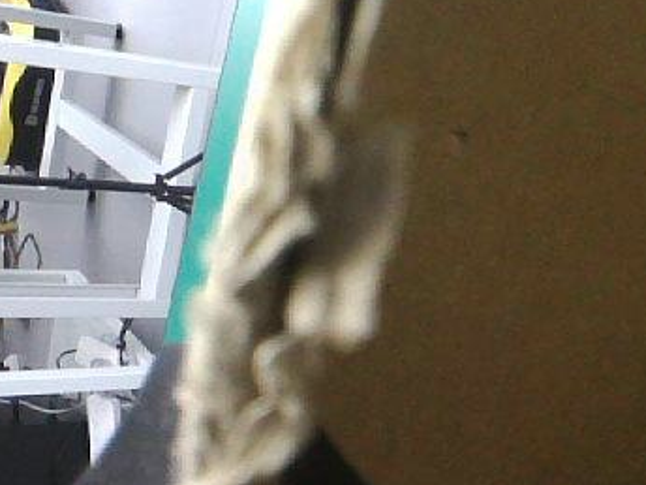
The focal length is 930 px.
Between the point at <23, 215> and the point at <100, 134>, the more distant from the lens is the point at <23, 215>.
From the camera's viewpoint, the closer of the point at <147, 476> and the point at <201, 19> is the point at <147, 476>.
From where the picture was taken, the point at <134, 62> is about 2.0 metres away.
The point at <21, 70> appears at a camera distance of 3.1 metres.
